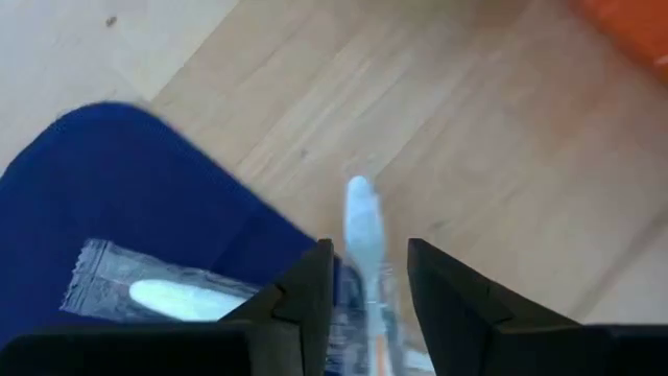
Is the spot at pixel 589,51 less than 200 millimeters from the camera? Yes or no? yes
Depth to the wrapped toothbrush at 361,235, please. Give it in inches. 5 inches
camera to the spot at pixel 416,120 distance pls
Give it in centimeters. 14 centimeters
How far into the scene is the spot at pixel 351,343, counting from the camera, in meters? 0.13 meters
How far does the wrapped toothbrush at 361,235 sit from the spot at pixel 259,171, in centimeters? 5 centimeters
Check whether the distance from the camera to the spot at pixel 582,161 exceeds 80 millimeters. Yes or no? yes
